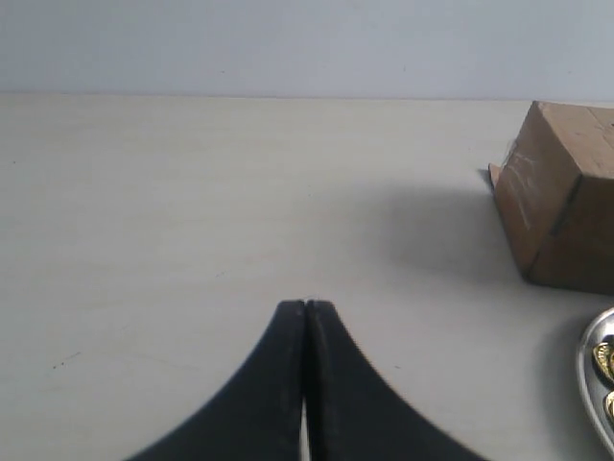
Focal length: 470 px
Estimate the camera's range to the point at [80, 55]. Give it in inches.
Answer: ~23.6 in
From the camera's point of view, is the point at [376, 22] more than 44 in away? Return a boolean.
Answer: False
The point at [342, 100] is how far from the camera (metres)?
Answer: ~0.659 m
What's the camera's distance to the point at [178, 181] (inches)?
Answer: ~18.5 in
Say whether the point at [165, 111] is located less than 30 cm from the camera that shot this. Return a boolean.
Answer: False
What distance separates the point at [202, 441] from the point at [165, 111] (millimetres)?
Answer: ~582 mm
